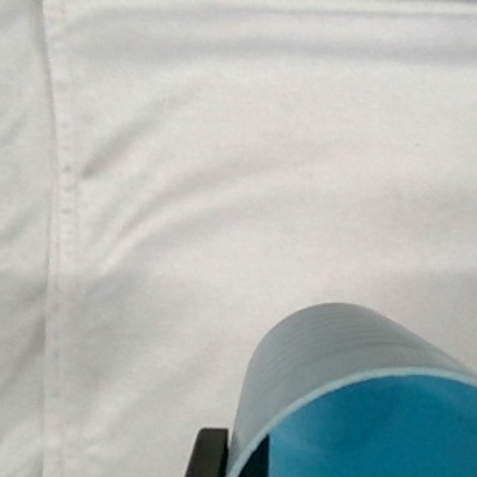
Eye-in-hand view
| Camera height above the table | 13.7 inches |
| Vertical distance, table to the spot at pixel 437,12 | 0.0 inches |
